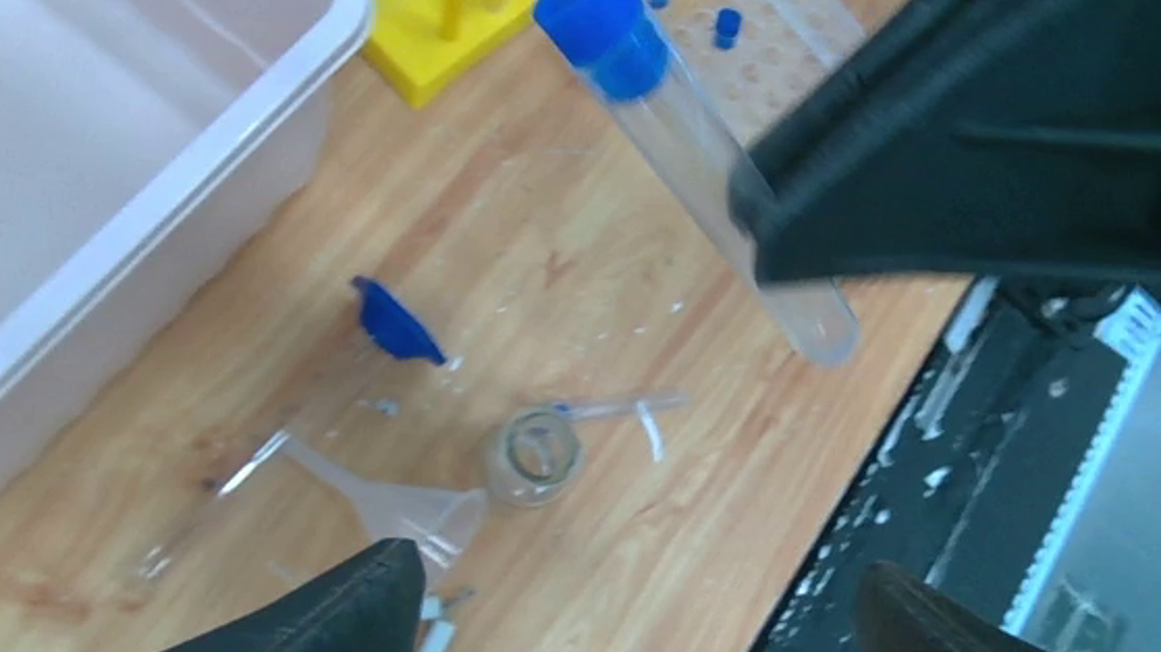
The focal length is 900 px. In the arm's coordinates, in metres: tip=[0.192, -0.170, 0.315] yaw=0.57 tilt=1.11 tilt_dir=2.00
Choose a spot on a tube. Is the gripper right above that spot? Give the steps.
Tube: at (703, 146)
Where the gripper would land: (466, 621)
Offset right in the image ≈ 0.001 m
Offset up in the image ≈ 0.057 m
Image right, in the arm's axes = (cos(yaw), sin(yaw)) = (cos(0.57), sin(0.57)) = (0.842, 0.540)
Image up, in the arm's axes = (-sin(yaw), cos(yaw)) = (-0.540, 0.842)
Move = offset right × image right + offset up × image up = 0.001 × (0.842, 0.540) + 0.057 × (-0.540, 0.842) = (-0.030, 0.049) m
Goal = tip + move = (0.192, -0.170) + (-0.030, 0.049) = (0.162, -0.121) m
Length of the move = √((-0.030)² + 0.049²) = 0.057 m
Lined up (within 0.02 m)? 0.057 ≥ 0.02, so no
